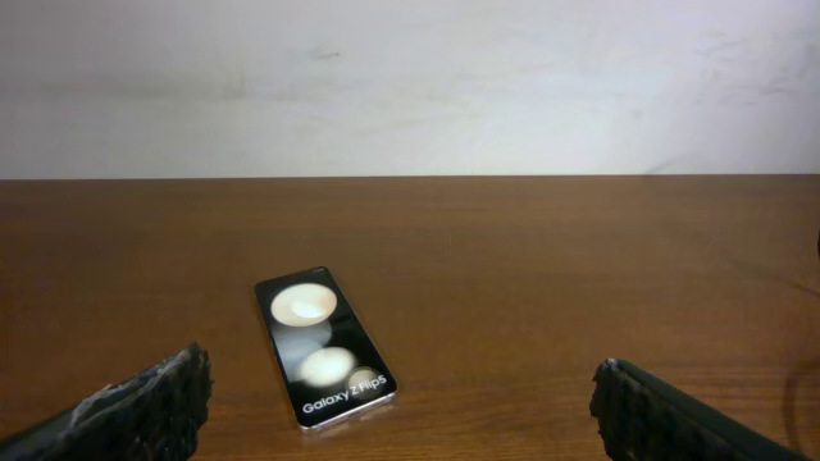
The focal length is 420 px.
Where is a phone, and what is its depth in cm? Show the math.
Pixel: (340, 382)
Opposite edges: (276, 359), (364, 330)
Size in pixels = √((364 − 276)² + (359 − 330)²) = 93 px
Physical size ≈ 6.9 cm
Distance = focal length × physical size ÷ size in pixels = 420 × 6.9 ÷ 93 = 31.2 cm
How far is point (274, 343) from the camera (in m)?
0.321
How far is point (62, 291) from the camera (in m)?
0.378
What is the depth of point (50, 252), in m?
0.430
